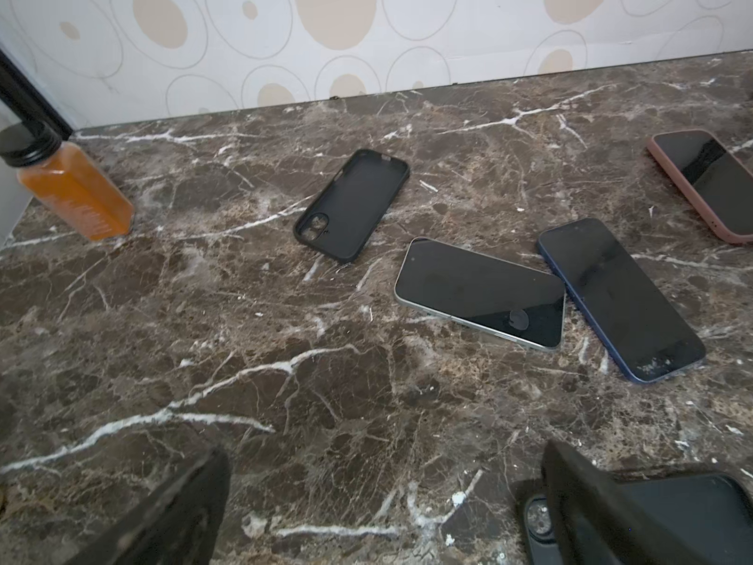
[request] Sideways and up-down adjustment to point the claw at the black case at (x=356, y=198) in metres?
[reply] 0.028 to the left, 0.007 up
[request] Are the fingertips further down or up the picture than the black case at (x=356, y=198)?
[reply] down
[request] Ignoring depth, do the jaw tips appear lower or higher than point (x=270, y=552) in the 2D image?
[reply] higher
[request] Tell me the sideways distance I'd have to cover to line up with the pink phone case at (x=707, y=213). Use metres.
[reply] 0.331 to the right
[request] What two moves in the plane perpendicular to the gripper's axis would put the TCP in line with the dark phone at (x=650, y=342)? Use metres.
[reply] 0.217 to the right, 0.067 down
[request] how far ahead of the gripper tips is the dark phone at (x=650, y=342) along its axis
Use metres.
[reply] 0.144
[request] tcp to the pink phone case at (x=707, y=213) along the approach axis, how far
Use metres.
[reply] 0.251
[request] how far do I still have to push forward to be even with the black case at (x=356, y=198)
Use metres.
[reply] 0.295
